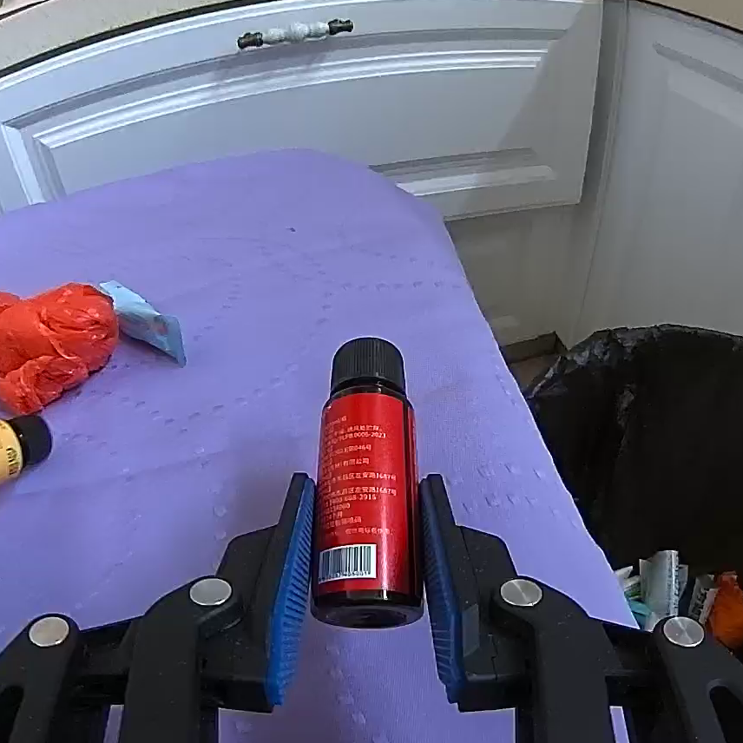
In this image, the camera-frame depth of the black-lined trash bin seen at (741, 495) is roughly thirty-two centimetres.
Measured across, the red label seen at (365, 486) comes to two centimetres.
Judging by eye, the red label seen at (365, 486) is eleven centimetres from the camera.
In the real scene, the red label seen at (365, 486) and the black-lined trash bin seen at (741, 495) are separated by thirty-six centimetres, point to point.
